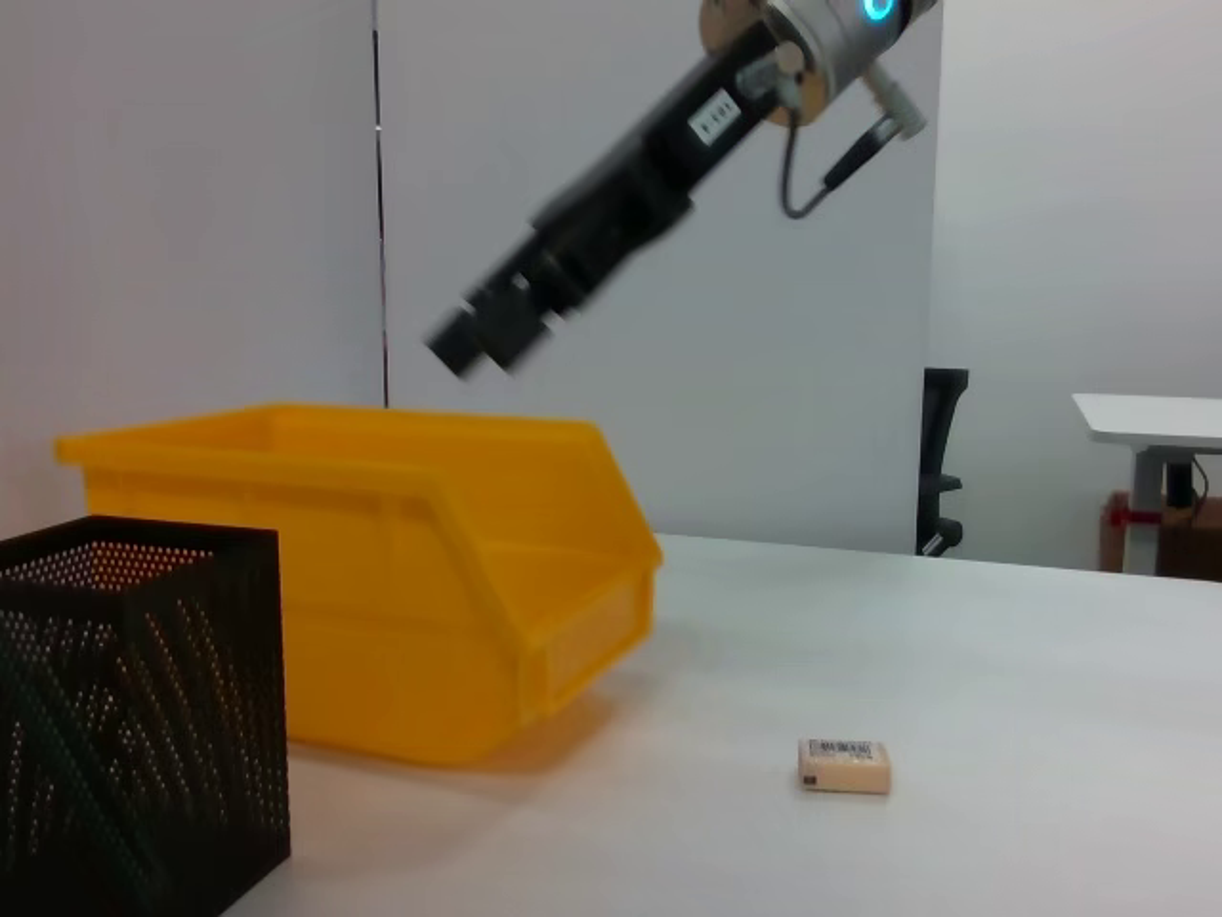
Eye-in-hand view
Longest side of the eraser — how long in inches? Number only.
1.3
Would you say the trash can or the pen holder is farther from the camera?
trash can
